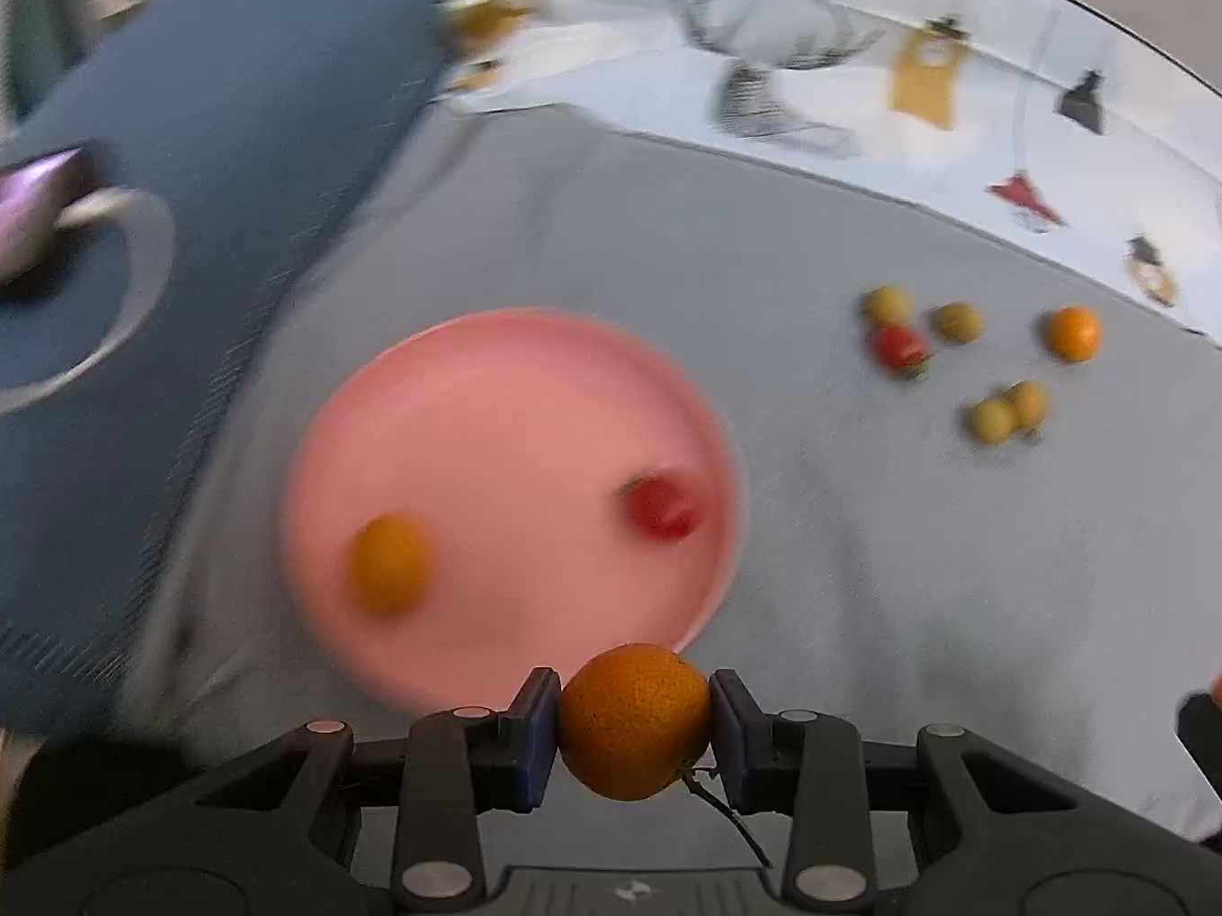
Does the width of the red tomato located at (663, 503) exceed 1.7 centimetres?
yes

